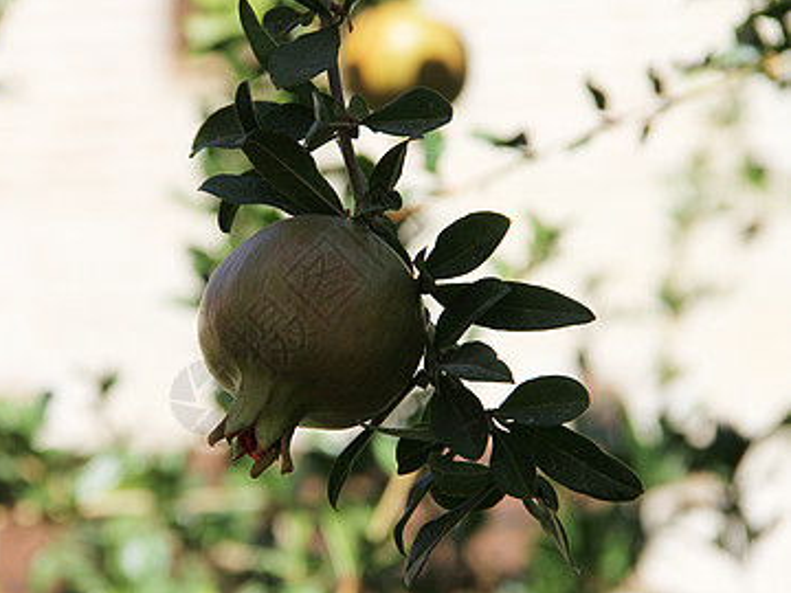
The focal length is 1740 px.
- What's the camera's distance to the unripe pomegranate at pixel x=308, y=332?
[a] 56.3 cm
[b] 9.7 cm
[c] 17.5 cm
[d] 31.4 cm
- [a]
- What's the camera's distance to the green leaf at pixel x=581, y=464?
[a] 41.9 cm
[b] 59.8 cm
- [b]
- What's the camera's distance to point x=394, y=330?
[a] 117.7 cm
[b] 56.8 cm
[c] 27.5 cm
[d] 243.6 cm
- [b]
